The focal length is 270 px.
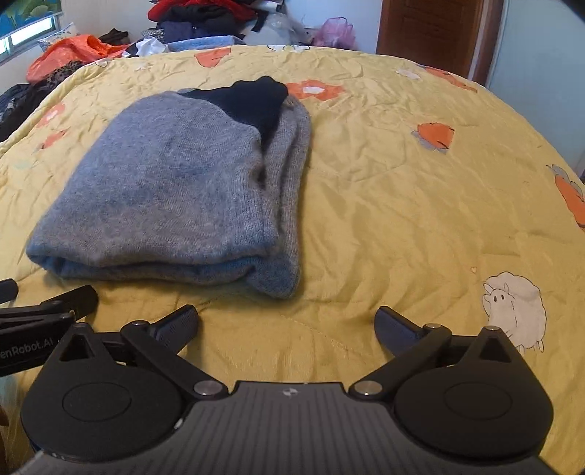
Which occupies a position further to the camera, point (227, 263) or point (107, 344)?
point (227, 263)

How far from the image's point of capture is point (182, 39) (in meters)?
1.176

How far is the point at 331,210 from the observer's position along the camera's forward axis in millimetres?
199

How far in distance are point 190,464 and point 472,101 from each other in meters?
0.650

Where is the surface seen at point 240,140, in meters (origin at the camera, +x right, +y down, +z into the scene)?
(-0.035, -0.075, 0.185)

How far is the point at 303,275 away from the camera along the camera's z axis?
0.163 m

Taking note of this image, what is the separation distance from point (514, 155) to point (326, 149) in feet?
0.993

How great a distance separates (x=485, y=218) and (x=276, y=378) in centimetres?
21.7

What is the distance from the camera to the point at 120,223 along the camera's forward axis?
16.4cm

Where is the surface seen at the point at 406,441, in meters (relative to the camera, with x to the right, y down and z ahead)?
(0.023, 0.039, 0.039)

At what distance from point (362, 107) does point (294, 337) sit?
1.040ft

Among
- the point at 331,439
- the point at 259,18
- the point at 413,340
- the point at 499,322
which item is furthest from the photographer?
the point at 259,18

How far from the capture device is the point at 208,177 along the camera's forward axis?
172 millimetres

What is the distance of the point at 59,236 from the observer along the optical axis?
142mm

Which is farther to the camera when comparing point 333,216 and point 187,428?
point 333,216

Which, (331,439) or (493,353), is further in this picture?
(493,353)

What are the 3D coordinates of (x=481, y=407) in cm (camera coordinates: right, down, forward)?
(4.3, 3.7, 4.1)

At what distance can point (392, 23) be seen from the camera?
1559 mm

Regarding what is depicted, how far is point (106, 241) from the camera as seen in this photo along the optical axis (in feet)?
0.485

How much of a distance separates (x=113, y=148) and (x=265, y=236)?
0.176 meters

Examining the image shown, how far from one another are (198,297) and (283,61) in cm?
51.6

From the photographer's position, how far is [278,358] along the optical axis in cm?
13.2

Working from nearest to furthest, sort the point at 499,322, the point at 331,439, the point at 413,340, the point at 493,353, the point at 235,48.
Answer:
the point at 331,439, the point at 493,353, the point at 413,340, the point at 499,322, the point at 235,48
